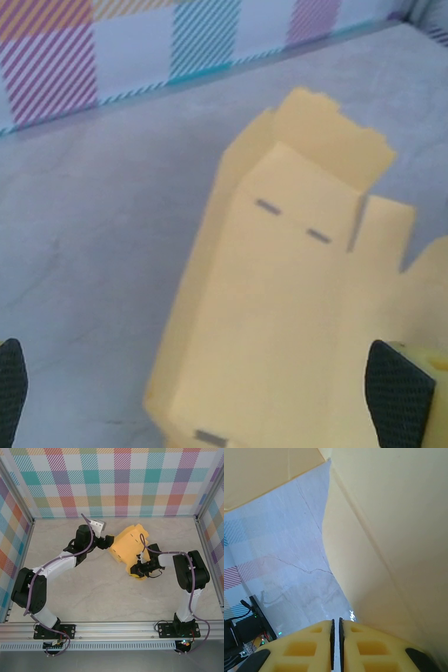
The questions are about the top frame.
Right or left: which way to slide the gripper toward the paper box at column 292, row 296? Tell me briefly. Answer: Should be right.
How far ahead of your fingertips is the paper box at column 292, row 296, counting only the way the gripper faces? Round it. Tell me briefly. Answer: 17 cm more.
